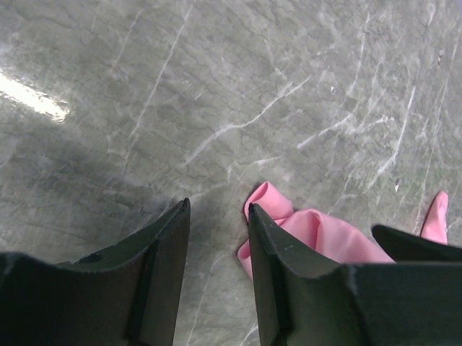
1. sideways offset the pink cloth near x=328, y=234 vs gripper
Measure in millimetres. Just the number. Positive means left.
-91
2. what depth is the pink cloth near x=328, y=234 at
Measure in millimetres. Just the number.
247
